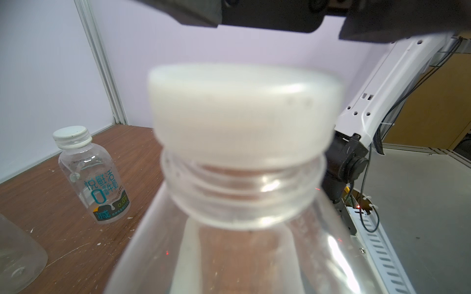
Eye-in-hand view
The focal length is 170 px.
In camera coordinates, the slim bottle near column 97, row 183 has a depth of 262 millimeters.
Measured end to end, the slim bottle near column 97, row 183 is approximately 165 millimeters.
